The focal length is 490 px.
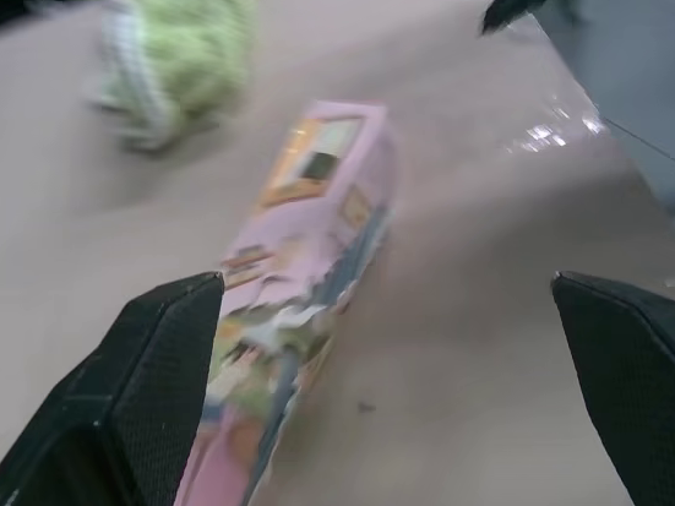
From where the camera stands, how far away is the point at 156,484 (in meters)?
0.068

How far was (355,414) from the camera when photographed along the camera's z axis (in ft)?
0.684

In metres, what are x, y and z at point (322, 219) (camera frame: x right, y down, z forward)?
(-0.007, -0.016, 0.228)

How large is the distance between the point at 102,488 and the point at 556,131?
0.283m

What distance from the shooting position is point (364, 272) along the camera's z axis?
25.6cm

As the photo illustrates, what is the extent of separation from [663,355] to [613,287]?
2.0 cm

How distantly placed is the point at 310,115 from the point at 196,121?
0.128m

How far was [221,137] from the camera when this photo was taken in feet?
1.193

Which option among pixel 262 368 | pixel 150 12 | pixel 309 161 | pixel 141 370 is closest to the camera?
pixel 141 370

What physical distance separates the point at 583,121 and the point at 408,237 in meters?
0.123

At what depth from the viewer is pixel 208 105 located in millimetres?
351

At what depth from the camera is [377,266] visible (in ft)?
0.837

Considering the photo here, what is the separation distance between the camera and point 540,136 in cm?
27.5

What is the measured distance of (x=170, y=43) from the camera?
1.078 ft

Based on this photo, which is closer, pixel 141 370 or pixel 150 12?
pixel 141 370

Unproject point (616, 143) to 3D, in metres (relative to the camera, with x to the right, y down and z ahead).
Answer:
(0.152, -0.060, 0.262)

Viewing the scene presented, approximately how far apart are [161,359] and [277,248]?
0.157 metres

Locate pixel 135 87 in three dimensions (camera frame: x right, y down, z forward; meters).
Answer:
(-0.135, -0.111, 0.323)

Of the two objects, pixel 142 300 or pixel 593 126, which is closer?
pixel 142 300

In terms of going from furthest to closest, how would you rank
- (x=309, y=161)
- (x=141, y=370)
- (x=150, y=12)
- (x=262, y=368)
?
(x=150, y=12) → (x=309, y=161) → (x=262, y=368) → (x=141, y=370)

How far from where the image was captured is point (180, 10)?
35.0cm

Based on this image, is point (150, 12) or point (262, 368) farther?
point (150, 12)

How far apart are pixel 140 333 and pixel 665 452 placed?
0.249 feet
